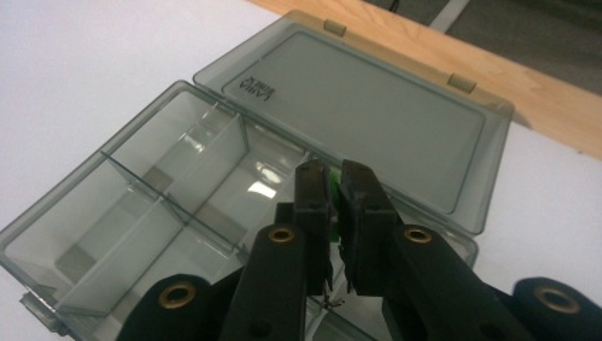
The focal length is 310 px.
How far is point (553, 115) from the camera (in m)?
0.268
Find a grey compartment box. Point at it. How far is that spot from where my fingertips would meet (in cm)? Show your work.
Where the fingertips would meet: at (324, 188), depth ~ 11.2 cm
Grey compartment box: at (158, 212), depth ~ 15.8 cm
Forward = object depth - fingertip depth = 15.8 - 11.2 = 4.6 cm
Right of the fingertips ~ -8.2 cm
Down from the fingertips ~ 1.5 cm
Distance = sqrt(forward**2 + right**2 + down**2) = sqrt(4.6**2 + (-8.2)**2 + 1.5**2) = 9.5 cm
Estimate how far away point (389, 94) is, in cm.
24.2
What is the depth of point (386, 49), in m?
0.269
